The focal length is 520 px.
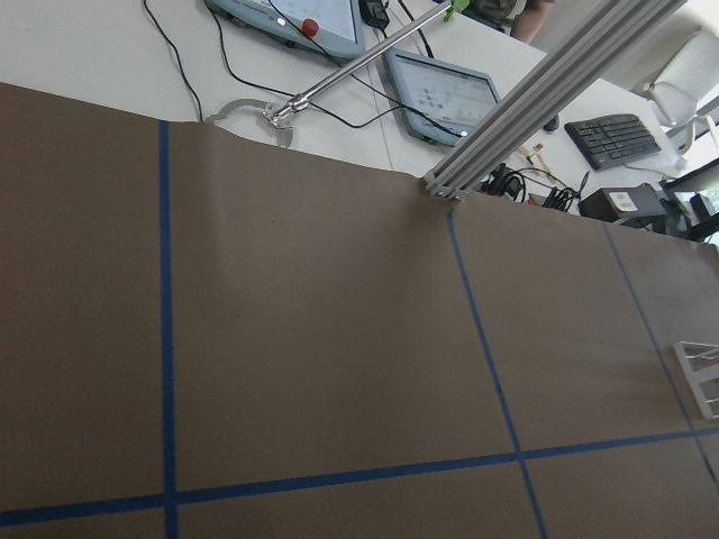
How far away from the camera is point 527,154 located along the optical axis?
1.16m

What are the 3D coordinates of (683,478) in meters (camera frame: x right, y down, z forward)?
(0.471, 0.301, 0.756)

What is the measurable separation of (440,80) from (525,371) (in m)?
0.66

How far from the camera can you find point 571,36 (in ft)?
1.85

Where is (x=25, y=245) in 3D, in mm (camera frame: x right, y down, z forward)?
(-293, -24, 456)

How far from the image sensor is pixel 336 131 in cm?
89.0

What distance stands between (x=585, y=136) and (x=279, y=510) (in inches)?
48.58

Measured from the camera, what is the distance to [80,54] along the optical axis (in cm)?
70.2

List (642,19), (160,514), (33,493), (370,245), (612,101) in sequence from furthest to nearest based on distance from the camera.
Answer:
(612,101) → (370,245) → (642,19) → (160,514) → (33,493)

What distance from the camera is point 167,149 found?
57.4 cm

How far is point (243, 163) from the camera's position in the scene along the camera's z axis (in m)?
0.62

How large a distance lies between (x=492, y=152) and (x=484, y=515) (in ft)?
1.46

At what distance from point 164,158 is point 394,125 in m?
0.52

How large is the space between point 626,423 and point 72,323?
0.72 m

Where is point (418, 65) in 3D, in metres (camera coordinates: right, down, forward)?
(0.120, -0.423, 1.069)

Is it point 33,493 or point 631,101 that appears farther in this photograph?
point 631,101

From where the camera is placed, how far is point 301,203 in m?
0.64

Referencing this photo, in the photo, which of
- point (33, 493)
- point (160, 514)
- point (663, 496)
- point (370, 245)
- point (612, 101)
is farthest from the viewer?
point (612, 101)

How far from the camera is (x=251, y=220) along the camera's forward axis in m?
0.59

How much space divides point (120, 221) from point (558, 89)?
0.50 metres

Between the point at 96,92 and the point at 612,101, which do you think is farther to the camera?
the point at 612,101

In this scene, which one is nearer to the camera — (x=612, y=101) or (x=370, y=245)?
(x=370, y=245)

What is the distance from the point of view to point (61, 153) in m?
0.51
